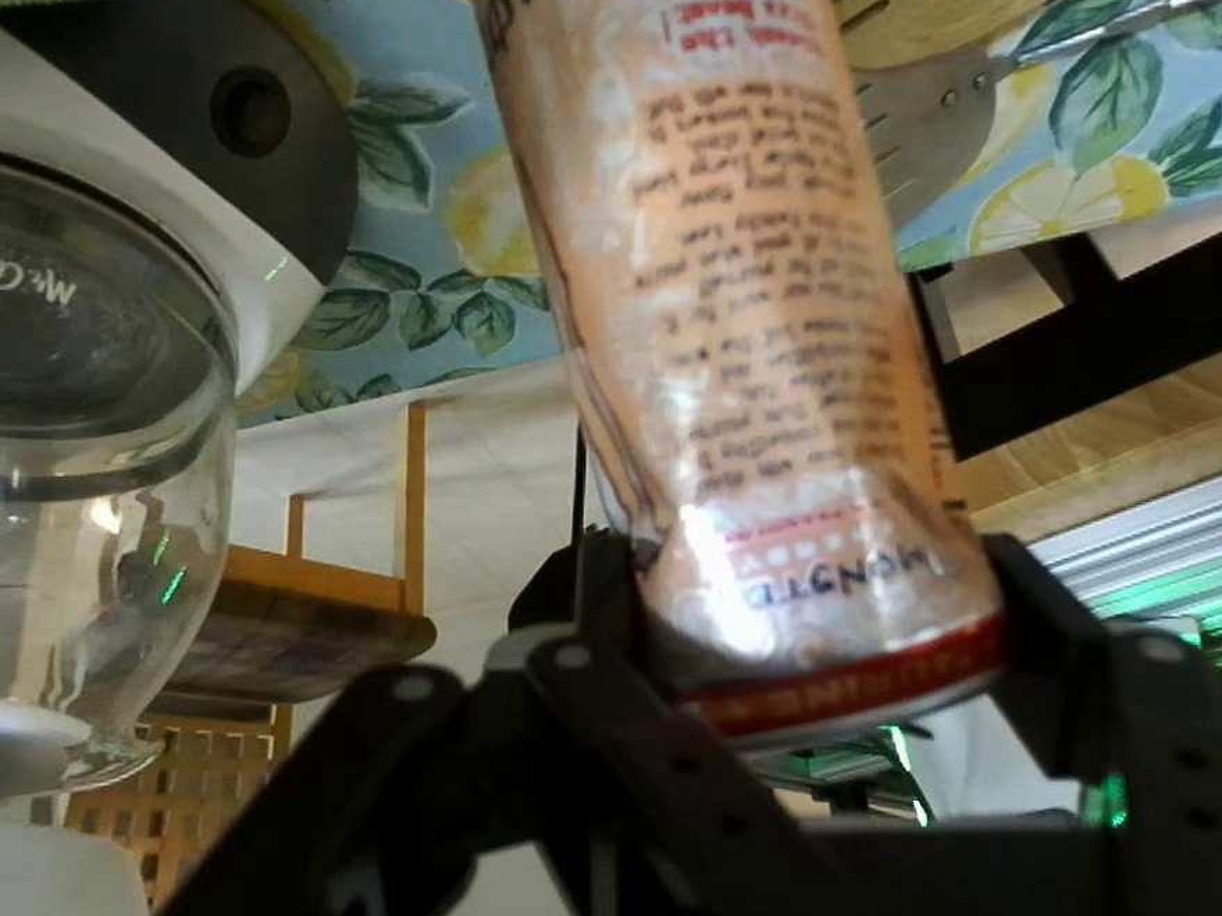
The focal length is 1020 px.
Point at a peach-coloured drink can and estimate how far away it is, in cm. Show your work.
Pixel: (751, 309)
Endpoints: (571, 373), (904, 279)
Apparent span = √((904 - 571)² + (373 - 279)²) = 346 px
Actual span ≈ 5.2 cm
Depth = focal length · actual span / apparent span = 1020 · 5.2 / 346 = 15.3 cm
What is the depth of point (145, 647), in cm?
27.4
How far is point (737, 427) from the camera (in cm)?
13.9
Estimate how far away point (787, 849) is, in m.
0.083
